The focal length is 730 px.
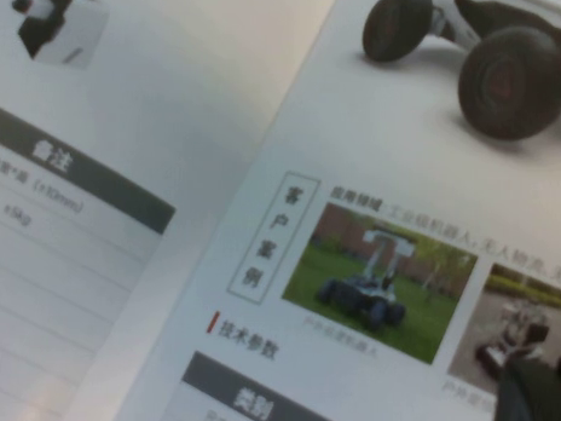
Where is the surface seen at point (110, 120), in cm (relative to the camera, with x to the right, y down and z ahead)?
(-4.1, -2.2, 17.8)

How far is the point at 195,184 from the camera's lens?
185 millimetres

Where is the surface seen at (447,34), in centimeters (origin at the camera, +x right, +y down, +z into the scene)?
(4.2, -4.4, 18.6)

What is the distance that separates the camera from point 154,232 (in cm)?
18.0

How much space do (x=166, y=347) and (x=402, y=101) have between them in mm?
84

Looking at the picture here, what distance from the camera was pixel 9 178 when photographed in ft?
0.557

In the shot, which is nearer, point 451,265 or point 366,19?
point 451,265

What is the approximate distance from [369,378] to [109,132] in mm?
84

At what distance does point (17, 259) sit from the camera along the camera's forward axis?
168 mm

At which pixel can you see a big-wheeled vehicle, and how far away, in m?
(503, 55), 0.180 m

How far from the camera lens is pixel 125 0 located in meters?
0.181

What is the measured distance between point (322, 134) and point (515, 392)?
0.094 meters

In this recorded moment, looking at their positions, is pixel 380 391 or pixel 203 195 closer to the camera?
pixel 380 391

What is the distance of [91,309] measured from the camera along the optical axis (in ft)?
0.568

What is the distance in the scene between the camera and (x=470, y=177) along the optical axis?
0.561ft

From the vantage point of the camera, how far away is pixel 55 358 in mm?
170
